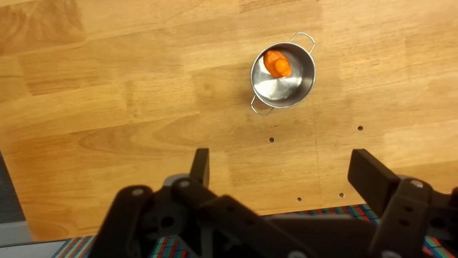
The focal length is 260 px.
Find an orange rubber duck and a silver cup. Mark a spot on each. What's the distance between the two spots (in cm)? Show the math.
Orange rubber duck: at (276, 65), depth ≈ 41.8 cm
Silver cup: at (306, 73), depth ≈ 42.7 cm
Offset across the image ≈ 5.1 cm
Depth offset = 42.7 - 41.8 = 0.9 cm
Total distance = √(offset across the image² + depth offset²) = √(5.1² + 0.9²) = 5.2 cm
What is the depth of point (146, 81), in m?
0.467
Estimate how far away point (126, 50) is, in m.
0.455
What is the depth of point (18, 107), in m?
0.488
